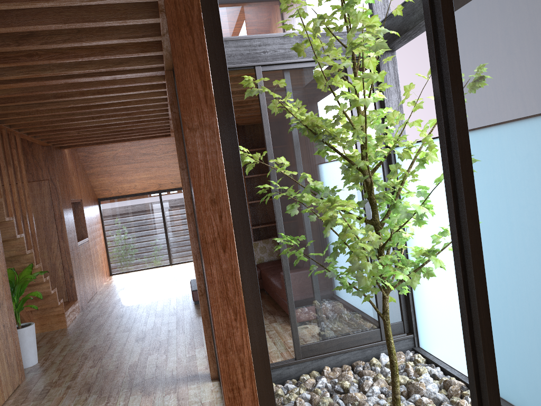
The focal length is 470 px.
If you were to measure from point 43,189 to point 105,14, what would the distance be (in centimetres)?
465

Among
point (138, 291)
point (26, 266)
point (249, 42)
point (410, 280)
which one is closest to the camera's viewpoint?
point (410, 280)

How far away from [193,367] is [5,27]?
2735mm

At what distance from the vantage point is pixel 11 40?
248 cm

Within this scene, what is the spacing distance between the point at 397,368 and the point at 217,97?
1.98m

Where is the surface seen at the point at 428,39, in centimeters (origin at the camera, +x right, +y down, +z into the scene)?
(52, -58, 163)

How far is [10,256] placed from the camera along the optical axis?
459 centimetres

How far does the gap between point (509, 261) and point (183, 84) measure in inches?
49.1

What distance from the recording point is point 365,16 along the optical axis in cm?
198

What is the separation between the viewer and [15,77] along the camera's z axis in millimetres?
3018

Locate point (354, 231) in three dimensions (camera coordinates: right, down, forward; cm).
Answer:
(35, 12, 217)

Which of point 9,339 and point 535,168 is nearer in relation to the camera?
point 535,168

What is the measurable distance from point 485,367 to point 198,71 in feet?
4.47

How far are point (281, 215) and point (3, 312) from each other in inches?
95.5

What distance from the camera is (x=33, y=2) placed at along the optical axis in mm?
2000

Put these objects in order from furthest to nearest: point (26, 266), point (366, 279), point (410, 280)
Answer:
point (26, 266), point (410, 280), point (366, 279)

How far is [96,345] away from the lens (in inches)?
187

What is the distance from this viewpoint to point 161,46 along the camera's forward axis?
9.57ft

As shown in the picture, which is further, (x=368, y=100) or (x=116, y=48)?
(x=116, y=48)

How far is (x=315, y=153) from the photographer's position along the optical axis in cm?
276

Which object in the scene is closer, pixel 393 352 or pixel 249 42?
pixel 393 352

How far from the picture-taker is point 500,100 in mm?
1621

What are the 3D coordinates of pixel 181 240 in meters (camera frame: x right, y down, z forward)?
(-1.99, 0.72, 9.66)
